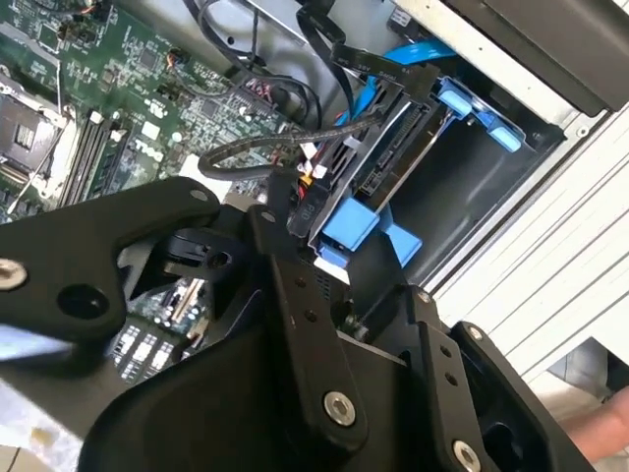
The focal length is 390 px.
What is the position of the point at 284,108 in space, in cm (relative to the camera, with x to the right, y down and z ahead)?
(-2.4, -10.7, 33.1)

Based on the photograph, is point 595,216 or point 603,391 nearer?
point 595,216

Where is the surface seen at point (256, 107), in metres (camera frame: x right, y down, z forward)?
(-0.048, -0.106, 0.324)

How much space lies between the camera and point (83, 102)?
13.12 inches

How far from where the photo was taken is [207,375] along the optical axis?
0.225ft

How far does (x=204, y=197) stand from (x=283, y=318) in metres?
0.046

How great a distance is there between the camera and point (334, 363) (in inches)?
2.94

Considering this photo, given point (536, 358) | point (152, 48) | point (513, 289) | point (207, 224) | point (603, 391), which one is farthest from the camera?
point (603, 391)

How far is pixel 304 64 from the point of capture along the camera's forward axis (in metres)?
0.320

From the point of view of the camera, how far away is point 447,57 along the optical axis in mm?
177

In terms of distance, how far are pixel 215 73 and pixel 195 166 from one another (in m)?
0.081

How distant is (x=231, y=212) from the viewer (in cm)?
11.7

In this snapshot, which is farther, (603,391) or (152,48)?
(603,391)

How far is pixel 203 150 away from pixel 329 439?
32.1 cm

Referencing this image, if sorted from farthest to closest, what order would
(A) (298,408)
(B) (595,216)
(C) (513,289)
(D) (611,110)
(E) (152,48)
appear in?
(C) (513,289)
(B) (595,216)
(E) (152,48)
(D) (611,110)
(A) (298,408)

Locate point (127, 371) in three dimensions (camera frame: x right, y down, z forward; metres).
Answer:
(-0.202, 0.149, 0.420)

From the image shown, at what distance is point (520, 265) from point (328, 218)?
10.54 inches

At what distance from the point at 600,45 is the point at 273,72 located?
0.229 m

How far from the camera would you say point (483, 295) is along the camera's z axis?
1.359 ft

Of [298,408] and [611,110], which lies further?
[611,110]

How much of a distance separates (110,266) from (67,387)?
22 millimetres

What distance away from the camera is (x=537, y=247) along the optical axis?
38.4cm

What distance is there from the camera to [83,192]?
35.2 cm
